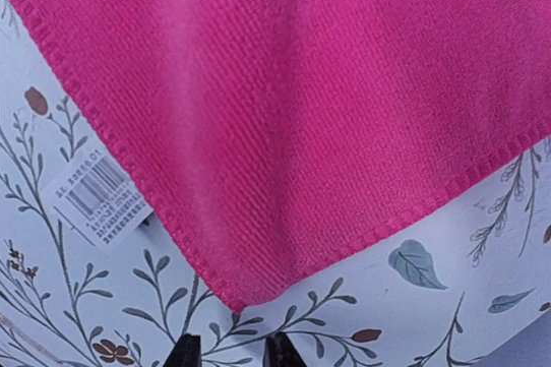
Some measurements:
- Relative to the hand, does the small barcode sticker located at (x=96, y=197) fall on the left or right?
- left
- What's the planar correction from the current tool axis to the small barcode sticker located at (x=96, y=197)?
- left 3.9 cm; up 4.0 cm
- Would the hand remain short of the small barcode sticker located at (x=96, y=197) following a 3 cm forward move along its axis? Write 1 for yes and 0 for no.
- 0
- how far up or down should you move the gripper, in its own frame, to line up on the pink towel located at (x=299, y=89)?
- up 7.2 cm
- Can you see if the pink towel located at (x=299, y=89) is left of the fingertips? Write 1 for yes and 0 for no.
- 0
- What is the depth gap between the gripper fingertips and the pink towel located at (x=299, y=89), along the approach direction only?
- 1.1 cm
